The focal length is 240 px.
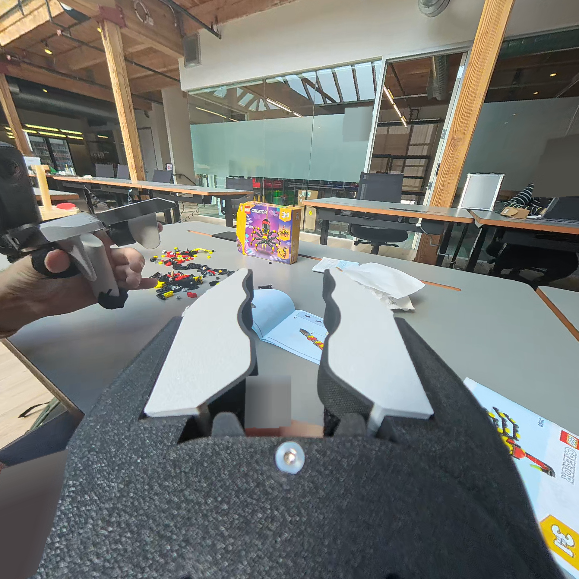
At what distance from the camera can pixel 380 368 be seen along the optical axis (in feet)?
0.239

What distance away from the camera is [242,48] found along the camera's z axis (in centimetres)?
394.8

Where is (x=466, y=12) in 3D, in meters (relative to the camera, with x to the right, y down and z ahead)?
(1.933, -3.026, 2.651)

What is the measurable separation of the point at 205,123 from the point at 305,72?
228.2 centimetres

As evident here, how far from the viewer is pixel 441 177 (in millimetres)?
2191

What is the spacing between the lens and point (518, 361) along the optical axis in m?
0.329

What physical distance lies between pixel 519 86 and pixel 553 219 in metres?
2.274

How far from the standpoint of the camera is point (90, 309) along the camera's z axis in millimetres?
390

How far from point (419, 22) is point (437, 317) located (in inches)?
165.49

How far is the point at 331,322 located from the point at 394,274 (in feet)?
1.293

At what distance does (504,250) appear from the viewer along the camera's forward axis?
2.016 meters

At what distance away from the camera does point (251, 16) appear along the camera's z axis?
3.720 m

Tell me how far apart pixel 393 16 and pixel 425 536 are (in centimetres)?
460.8

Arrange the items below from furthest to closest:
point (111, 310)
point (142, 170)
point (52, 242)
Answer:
point (142, 170) > point (111, 310) > point (52, 242)

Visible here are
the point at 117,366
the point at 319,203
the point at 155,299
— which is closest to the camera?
the point at 117,366

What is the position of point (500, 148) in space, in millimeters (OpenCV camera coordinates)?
(2533, -1691, 2913)

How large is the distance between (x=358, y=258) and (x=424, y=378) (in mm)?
696

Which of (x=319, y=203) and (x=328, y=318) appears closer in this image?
(x=328, y=318)

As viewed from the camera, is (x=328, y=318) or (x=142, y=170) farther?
(x=142, y=170)

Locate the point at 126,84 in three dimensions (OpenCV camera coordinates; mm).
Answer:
(-2570, -3220, 3823)

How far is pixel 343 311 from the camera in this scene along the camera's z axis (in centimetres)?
9.5

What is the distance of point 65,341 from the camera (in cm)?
31.6

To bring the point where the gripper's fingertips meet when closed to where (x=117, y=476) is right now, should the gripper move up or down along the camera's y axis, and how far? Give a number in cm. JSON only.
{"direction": "down", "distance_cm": 4.8}

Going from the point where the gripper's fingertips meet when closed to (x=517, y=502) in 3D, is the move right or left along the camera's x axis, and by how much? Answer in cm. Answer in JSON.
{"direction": "right", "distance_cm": 4.5}

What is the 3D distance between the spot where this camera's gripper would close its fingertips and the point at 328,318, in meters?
0.048

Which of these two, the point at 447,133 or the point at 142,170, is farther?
the point at 142,170

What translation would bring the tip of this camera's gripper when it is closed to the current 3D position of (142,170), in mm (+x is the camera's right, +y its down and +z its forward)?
(-2620, -2121, 4197)
